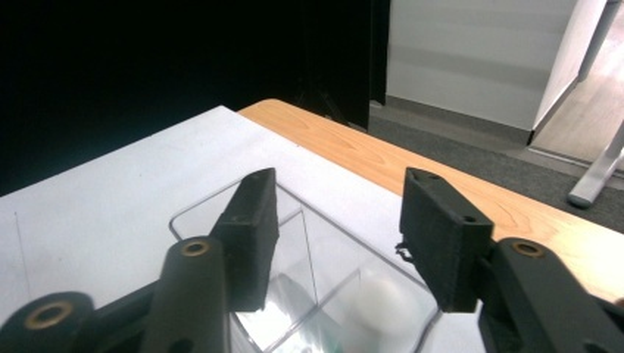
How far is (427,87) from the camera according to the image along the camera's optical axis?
66.17 inches

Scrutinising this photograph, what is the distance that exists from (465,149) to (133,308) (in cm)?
166.6

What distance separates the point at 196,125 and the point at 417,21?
1417mm

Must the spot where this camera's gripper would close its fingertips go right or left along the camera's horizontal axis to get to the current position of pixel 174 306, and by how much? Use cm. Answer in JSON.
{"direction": "left", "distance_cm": 3.1}

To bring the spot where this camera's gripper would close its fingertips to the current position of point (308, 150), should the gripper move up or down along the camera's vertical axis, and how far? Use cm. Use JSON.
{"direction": "up", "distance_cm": 3.8}

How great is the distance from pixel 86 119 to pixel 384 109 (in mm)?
1521

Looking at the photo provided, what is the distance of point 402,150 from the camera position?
0.41 m

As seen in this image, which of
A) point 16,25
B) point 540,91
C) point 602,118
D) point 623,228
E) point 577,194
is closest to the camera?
point 16,25

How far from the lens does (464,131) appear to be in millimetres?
1637

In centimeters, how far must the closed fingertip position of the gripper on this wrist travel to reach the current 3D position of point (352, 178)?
23.9

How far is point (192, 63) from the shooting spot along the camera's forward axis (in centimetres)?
95.5

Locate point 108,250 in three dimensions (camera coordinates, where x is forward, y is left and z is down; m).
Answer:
(0.295, 0.189, 0.069)

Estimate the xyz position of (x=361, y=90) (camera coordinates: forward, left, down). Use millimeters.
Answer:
(1375, -214, -368)

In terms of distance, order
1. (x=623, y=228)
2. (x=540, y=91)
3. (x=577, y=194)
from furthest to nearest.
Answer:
(x=540, y=91), (x=577, y=194), (x=623, y=228)

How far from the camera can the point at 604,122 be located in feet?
5.18

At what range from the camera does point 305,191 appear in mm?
337

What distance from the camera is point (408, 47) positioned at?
163.7cm

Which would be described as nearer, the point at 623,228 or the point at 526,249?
the point at 526,249

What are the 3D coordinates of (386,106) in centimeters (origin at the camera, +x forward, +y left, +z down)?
(193.6, -45.3, -42.1)

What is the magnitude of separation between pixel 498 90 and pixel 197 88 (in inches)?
50.49

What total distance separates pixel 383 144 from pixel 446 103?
1.40m

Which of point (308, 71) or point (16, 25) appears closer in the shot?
point (16, 25)

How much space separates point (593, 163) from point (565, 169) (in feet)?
0.30

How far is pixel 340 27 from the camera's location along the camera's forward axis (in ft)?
4.04

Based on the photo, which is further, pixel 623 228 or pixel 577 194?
pixel 577 194

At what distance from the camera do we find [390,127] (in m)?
1.75

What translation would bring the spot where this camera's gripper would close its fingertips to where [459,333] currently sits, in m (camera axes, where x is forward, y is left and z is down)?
(0.091, -0.086, 0.094)
